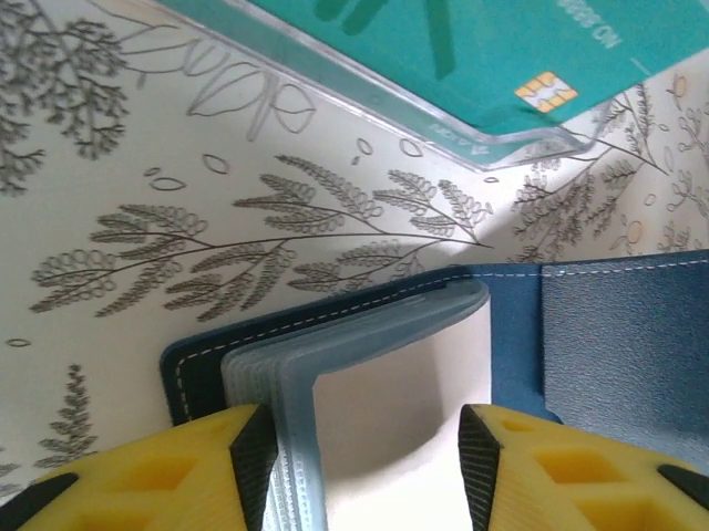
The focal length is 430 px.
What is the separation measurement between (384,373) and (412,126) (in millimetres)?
58

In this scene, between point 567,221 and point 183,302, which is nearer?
point 183,302

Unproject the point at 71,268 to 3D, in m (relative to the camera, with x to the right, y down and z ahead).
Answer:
(-0.053, 0.000, 0.080)

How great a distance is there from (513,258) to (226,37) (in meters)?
0.099

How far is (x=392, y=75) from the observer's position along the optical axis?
0.288ft

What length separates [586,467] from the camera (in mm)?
69

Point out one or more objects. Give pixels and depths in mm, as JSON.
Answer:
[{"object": "teal card", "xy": [465, 44], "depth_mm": 79}, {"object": "pale card", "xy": [410, 409], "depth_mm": 97}]

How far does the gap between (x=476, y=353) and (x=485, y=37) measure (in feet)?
0.234

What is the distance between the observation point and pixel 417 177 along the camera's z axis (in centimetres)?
11.1

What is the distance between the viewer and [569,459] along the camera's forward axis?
69 millimetres

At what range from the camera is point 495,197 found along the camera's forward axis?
0.410 ft

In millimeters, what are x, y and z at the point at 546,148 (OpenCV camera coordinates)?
(57, -36, 131)

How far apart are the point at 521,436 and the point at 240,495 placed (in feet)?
0.158

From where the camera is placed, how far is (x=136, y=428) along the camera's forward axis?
3.59 inches

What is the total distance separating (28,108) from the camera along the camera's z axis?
2.83 inches

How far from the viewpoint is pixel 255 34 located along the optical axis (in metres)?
0.082

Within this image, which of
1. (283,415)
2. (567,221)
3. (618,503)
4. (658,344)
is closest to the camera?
(618,503)

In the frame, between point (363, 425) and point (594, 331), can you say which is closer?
point (363, 425)
